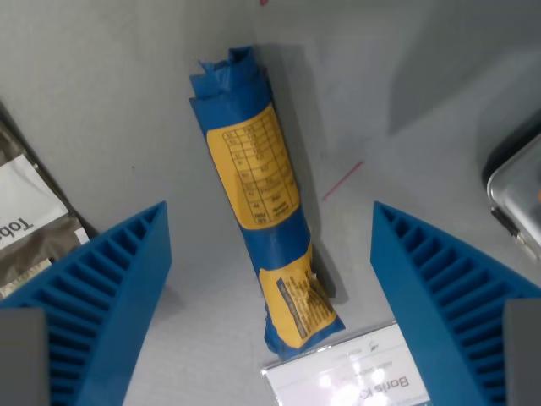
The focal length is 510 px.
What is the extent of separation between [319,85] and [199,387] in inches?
7.47

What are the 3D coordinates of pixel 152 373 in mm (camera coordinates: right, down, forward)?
(-71, 97, 302)

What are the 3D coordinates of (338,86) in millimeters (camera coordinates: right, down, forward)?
(31, -57, 240)

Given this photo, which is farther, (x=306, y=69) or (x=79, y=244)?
(x=79, y=244)

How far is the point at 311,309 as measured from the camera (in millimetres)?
253

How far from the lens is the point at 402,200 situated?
26.3cm

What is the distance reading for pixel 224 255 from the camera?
273 mm

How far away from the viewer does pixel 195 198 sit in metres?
0.261

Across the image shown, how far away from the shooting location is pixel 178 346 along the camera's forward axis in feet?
0.969

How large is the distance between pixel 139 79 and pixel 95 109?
26 mm

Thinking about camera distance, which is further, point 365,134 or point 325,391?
point 325,391

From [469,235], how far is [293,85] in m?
0.122

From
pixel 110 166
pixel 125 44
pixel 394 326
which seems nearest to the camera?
pixel 125 44

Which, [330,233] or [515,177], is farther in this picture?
[330,233]

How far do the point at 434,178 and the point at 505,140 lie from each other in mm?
37

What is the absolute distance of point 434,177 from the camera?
0.844 feet

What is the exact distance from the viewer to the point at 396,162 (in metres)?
0.254

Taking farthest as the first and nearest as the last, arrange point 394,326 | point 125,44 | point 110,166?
point 394,326, point 110,166, point 125,44

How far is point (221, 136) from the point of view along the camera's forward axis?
0.220m

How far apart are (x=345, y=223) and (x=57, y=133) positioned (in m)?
0.149

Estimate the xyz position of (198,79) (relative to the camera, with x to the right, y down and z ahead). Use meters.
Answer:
(-0.032, -0.054, 0.216)

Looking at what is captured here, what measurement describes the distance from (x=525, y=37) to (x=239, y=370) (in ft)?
0.751

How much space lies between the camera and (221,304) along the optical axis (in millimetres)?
285
